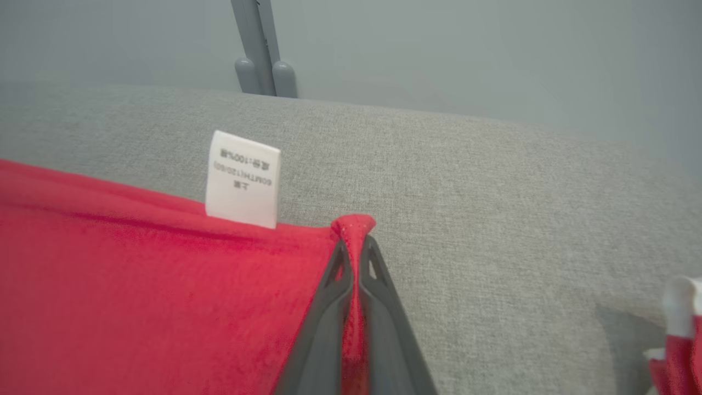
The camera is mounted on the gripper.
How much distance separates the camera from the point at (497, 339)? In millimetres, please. 110 mm
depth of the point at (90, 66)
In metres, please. 0.521 m
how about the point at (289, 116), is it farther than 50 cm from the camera No
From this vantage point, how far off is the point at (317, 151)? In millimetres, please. 172 mm
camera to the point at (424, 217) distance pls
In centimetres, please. 14.4 cm
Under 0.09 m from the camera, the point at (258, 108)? No
